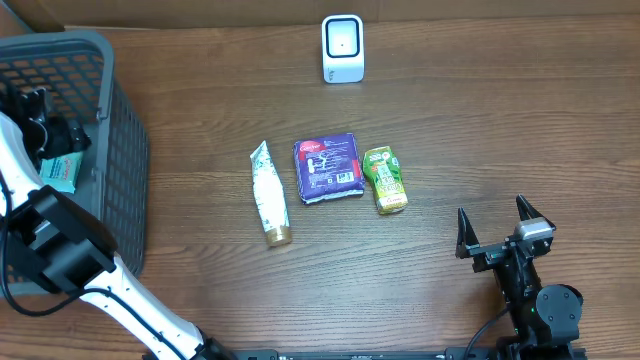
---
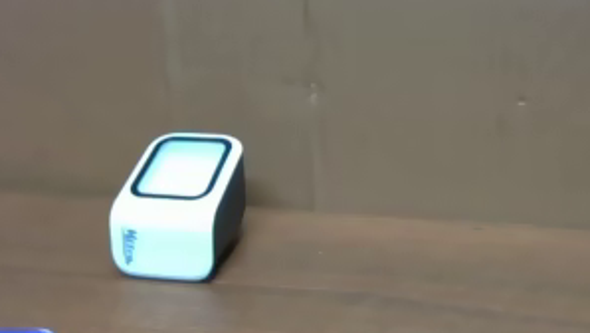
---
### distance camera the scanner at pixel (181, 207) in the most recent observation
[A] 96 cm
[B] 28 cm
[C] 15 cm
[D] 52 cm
D

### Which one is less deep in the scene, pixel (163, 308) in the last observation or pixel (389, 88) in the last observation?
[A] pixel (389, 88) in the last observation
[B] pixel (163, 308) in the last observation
B

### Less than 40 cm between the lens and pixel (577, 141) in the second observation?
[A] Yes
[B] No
B

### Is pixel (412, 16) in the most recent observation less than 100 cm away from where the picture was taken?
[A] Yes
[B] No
A

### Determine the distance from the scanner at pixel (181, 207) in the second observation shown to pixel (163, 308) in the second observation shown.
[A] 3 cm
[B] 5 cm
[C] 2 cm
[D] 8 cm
D

